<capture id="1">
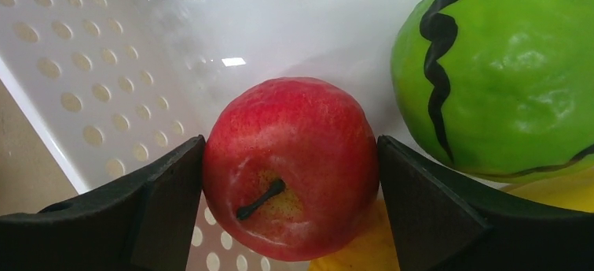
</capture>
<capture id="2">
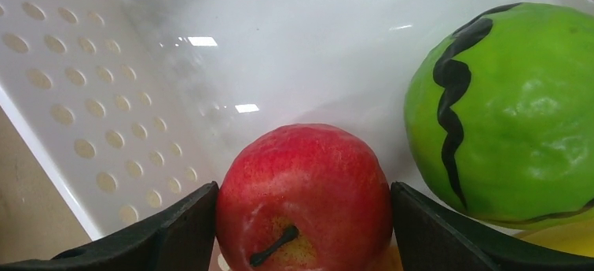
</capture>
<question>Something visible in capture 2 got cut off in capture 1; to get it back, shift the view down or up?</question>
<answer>Up</answer>
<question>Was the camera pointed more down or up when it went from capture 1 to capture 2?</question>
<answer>Up</answer>
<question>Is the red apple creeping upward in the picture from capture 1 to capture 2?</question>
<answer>No</answer>
